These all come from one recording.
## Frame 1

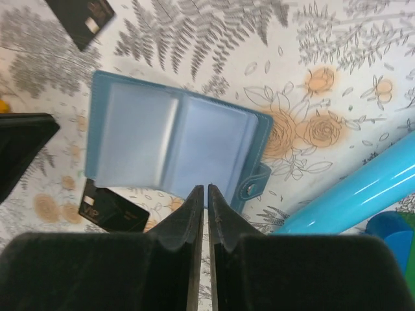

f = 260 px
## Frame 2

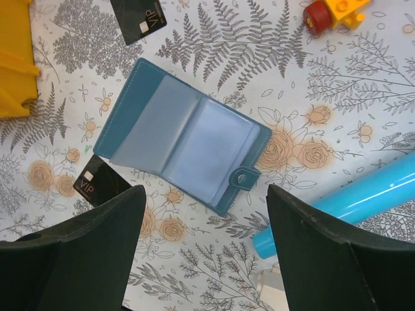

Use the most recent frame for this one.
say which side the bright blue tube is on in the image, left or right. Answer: right
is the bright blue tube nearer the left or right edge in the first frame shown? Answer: right
